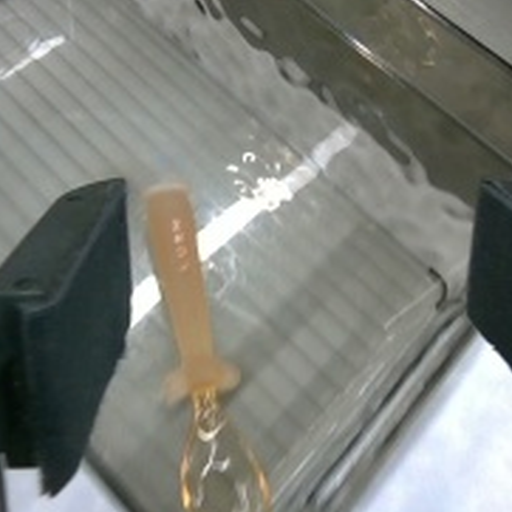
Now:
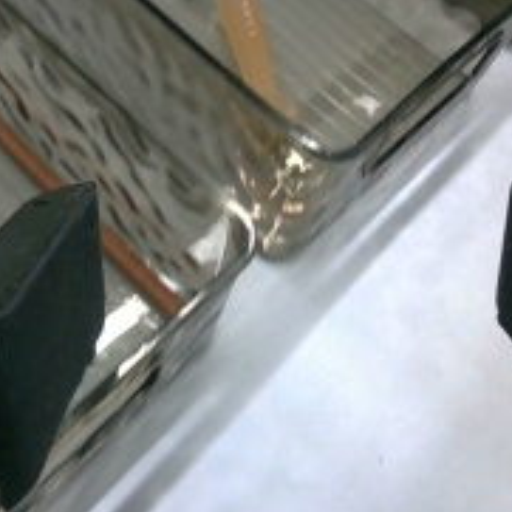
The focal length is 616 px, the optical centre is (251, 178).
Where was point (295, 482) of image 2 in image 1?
out of view
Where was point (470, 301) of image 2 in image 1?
out of view
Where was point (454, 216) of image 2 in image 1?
[425, 488]
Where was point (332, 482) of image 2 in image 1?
out of view
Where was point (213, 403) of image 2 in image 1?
out of view
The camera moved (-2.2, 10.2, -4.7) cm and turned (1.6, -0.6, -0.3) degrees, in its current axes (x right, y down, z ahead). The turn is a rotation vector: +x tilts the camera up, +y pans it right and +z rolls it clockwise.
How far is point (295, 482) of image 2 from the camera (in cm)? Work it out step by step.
Match in image 1: out of view, so can't triangulate
Depth ≈ 19.7 cm
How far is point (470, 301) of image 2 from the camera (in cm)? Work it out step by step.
Match in image 1: out of view, so can't triangulate
Depth ≈ 24.3 cm
